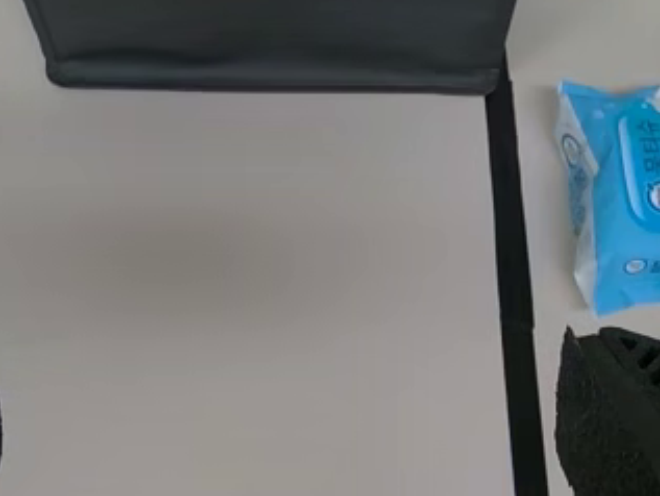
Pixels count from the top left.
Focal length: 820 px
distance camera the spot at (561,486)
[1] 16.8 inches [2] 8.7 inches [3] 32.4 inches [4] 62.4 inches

1

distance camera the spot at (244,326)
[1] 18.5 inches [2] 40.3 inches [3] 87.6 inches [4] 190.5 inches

1

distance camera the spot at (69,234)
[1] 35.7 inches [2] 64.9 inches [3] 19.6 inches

3

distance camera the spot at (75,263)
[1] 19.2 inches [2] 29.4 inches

1

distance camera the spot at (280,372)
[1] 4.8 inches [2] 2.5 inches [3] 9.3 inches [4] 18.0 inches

4

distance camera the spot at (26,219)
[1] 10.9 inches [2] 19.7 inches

2

